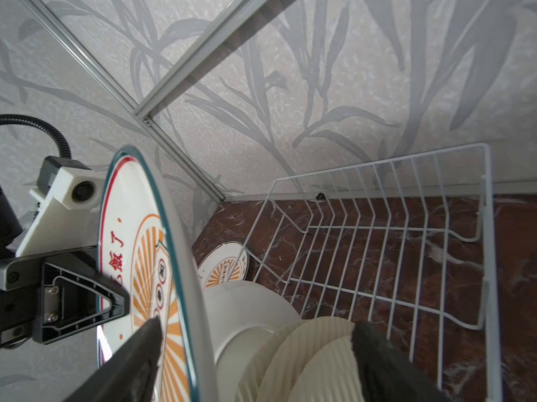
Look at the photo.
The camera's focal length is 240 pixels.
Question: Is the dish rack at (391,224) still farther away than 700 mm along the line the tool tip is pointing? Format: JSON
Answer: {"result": false}

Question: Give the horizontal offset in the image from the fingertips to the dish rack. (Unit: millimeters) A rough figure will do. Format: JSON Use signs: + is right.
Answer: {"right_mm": 236}

